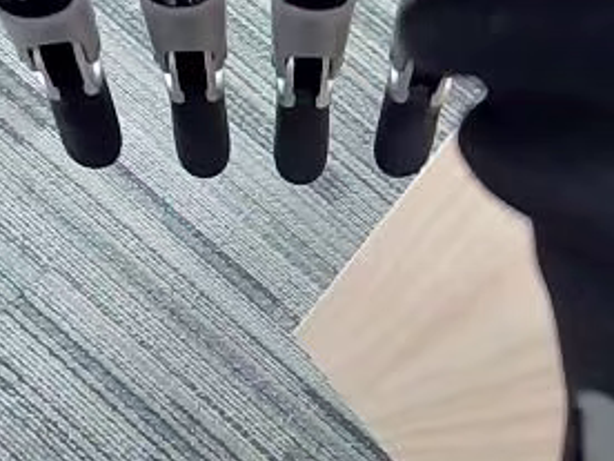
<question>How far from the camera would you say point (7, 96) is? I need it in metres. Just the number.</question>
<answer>0.55</answer>
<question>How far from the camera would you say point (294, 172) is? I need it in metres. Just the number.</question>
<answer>0.21</answer>
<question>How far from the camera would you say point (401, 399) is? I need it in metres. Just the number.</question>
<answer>0.38</answer>
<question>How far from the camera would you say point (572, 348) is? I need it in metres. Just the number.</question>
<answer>0.06</answer>
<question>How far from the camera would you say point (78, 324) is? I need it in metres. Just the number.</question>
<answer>0.49</answer>
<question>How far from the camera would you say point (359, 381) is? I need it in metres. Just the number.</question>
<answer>0.42</answer>
